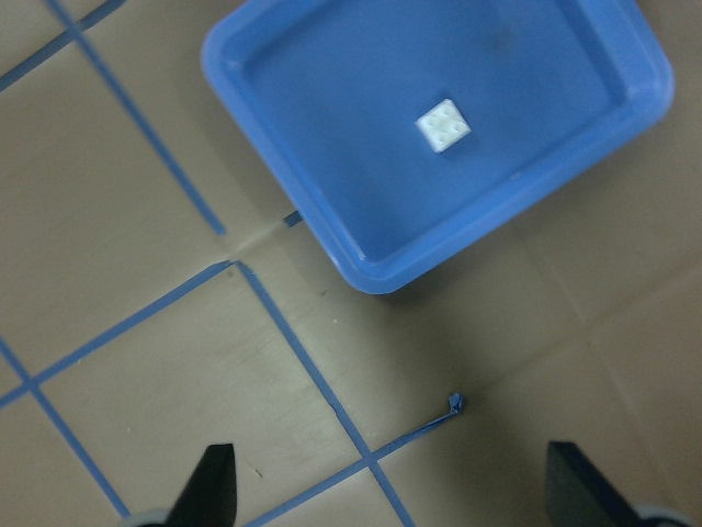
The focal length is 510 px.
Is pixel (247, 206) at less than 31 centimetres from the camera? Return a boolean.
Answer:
false
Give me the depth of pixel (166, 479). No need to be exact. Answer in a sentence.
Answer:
From where the picture was taken, pixel (166, 479) is about 52 centimetres away.
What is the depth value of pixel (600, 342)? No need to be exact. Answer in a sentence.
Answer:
The distance from the camera to pixel (600, 342) is 50 centimetres.
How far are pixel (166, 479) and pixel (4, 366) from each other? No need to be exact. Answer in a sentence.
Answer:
distance from pixel (166, 479) to pixel (4, 366) is roughly 19 centimetres
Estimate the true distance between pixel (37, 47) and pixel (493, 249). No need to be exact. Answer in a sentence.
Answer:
The distance from pixel (37, 47) to pixel (493, 249) is 46 centimetres.
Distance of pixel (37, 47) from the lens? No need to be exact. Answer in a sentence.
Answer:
The z-distance from the camera to pixel (37, 47) is 46 centimetres.
